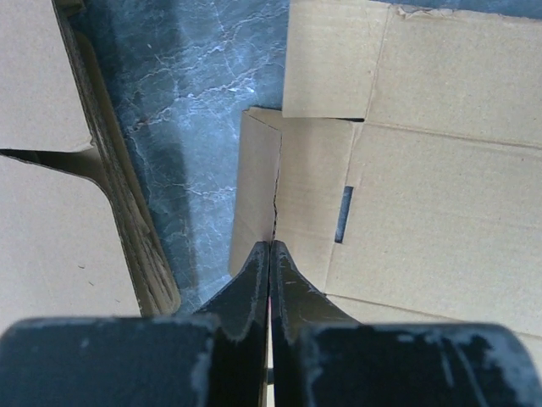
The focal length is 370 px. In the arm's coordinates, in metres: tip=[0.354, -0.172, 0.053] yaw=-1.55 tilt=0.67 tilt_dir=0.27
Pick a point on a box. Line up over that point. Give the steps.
Box: pixel (470, 169)
Going straight down, the gripper lands at: (285, 223)
Gap right in the picture ≈ 0.084 m
Gap up in the picture ≈ 0.029 m
Picture right, in the arm's axes = (cos(yaw), sin(yaw)) = (cos(-1.55), sin(-1.55)) = (0.021, -1.000)
Picture up, in the arm's axes = (-sin(yaw), cos(yaw)) = (1.000, 0.021)
Move = gap right · picture right + gap up · picture up = 0.084 · (0.021, -1.000) + 0.029 · (1.000, 0.021) = (0.031, -0.083) m
Goal = tip + move = (0.354, -0.172) + (0.031, -0.083) = (0.385, -0.255) m
Length of the move = √(0.031² + (-0.083)²) = 0.089 m
Lined up to begin with (within 0.02 m)? 0.089 ≥ 0.02, so no
